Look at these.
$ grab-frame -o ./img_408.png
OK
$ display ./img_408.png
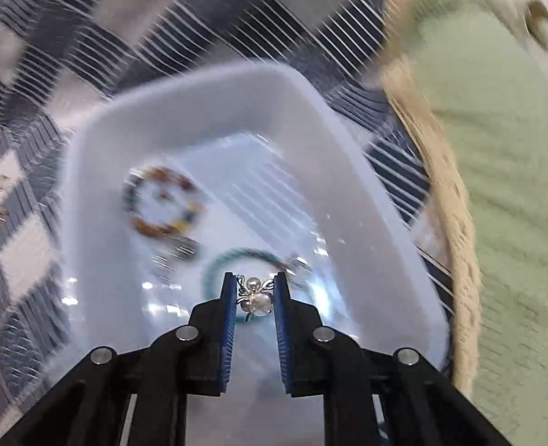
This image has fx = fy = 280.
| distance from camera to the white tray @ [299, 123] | 22.8 centimeters |
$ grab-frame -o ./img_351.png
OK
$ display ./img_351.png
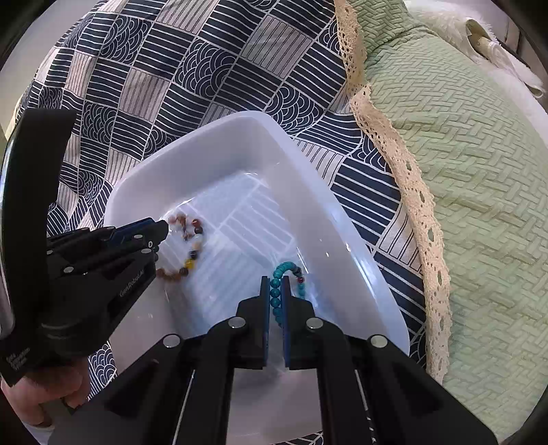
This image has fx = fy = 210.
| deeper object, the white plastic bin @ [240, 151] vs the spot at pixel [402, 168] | the white plastic bin @ [240, 151] |
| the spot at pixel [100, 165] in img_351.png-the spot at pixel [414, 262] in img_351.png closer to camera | the spot at pixel [414, 262] in img_351.png |
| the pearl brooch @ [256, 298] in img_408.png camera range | 12.4 centimeters |
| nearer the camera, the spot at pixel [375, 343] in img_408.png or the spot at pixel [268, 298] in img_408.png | the spot at pixel [268, 298] in img_408.png |
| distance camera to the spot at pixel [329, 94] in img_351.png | 23.4 centimeters |
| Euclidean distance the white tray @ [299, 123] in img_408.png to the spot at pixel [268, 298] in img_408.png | 15.9 centimeters |
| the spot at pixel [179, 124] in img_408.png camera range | 24.0 centimeters |
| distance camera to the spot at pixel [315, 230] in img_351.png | 16.1 centimeters |
